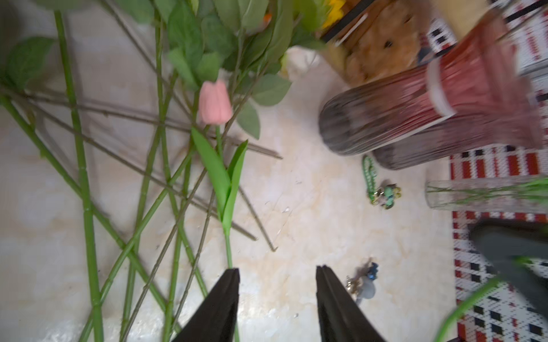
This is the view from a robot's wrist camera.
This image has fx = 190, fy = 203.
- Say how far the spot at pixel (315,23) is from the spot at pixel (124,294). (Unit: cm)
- 37.6 cm
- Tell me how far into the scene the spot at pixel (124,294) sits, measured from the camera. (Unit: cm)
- 18.5 cm
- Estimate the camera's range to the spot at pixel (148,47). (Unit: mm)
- 218 mm
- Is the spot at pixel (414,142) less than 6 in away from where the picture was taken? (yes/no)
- no
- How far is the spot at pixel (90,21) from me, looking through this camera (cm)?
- 19.4 cm
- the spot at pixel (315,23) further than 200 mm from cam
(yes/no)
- yes
